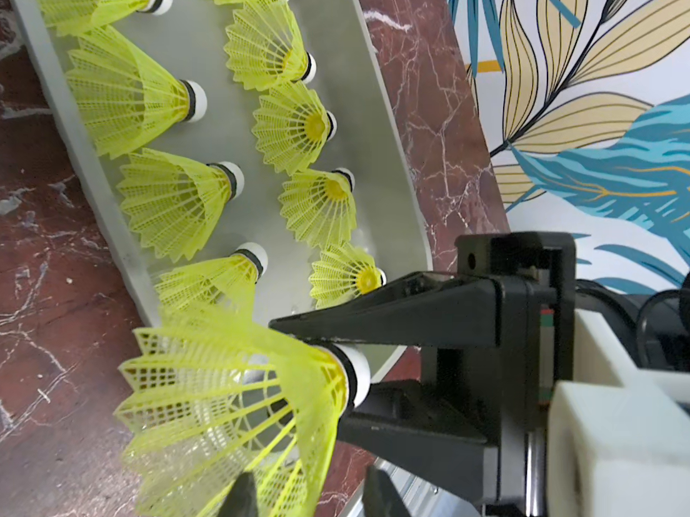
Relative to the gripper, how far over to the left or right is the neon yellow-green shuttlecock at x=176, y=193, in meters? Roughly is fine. 0.08 m left
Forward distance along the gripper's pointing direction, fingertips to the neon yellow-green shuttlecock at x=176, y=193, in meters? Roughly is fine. approximately 0.18 m
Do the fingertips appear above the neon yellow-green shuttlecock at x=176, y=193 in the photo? no
